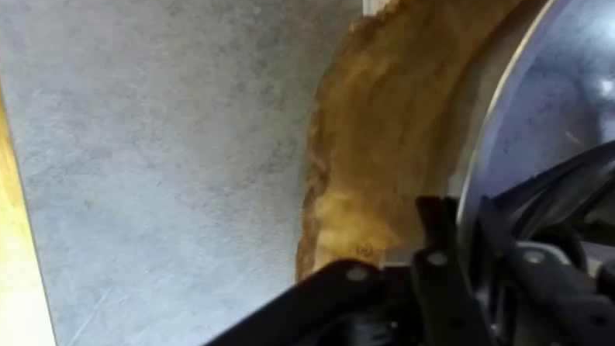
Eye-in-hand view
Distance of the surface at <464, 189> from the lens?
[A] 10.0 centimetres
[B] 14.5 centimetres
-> B
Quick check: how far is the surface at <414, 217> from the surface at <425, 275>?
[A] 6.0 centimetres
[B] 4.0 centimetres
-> A
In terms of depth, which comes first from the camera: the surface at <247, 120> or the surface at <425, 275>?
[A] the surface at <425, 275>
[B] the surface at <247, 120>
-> A
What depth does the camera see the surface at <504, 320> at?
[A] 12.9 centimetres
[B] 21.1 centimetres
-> A
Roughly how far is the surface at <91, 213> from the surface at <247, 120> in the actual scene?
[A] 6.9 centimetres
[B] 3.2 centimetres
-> A
